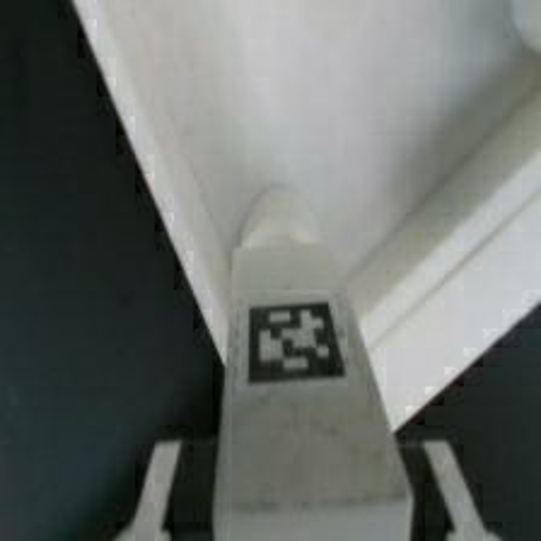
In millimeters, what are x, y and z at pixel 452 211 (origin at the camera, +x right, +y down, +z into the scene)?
(62, -11, 133)

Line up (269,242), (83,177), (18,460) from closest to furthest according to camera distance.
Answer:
(269,242), (83,177), (18,460)

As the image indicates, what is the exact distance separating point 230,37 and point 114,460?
119 millimetres

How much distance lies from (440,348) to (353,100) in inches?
2.34

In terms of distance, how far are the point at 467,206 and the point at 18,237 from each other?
0.564 ft

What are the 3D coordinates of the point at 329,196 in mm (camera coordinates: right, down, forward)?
(22, -15, 150)

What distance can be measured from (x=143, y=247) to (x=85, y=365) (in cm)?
4.2

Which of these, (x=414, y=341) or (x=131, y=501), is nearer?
(x=414, y=341)

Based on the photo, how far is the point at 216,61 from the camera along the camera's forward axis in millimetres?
142

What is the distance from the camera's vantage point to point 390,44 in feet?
0.46

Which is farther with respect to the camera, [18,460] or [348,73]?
[18,460]

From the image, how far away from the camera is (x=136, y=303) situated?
6.34 inches

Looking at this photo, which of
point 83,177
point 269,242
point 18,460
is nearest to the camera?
point 269,242

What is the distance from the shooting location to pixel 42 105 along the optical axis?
0.15m

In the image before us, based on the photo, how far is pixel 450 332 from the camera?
0.13m

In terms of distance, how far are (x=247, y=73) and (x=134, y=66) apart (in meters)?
0.04

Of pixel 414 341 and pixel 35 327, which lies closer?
pixel 414 341

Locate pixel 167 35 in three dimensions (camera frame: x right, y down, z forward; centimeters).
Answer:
(-3.9, -4.8, 14.0)

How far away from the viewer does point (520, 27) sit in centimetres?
13.6

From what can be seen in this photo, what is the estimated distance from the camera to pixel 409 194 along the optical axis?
0.490 ft

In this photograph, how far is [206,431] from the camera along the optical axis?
173mm

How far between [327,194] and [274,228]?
0.03 meters

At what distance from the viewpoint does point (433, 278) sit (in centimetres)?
12.9
